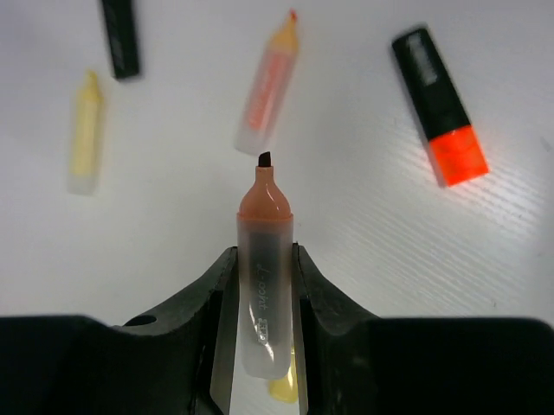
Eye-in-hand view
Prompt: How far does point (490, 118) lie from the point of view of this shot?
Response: 9 inches, roughly.

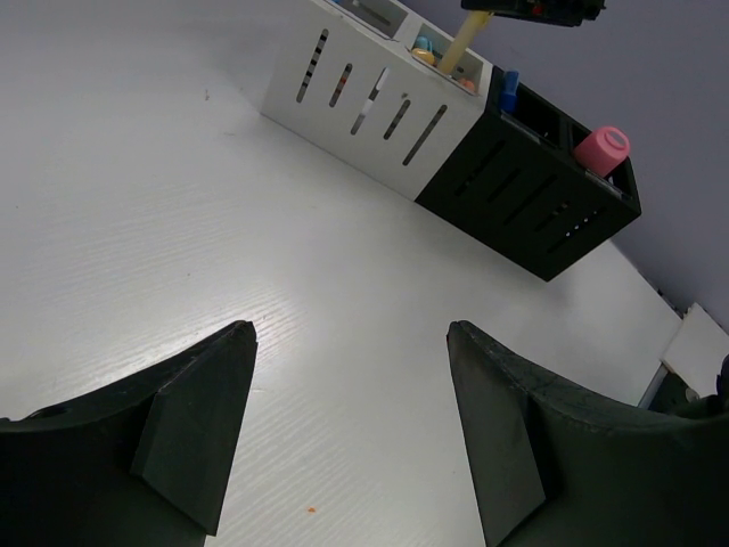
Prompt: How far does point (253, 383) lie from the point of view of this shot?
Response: 12 inches, roughly.

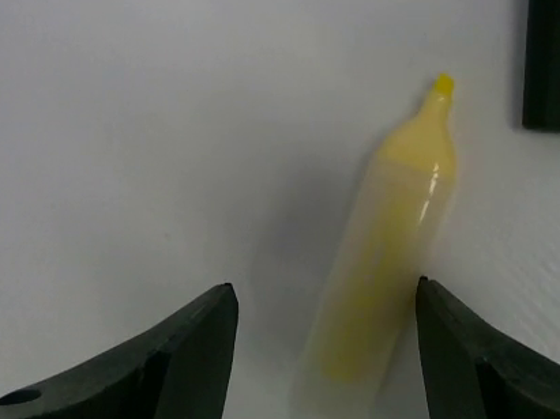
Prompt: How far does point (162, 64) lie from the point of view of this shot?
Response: 7 inches, roughly.

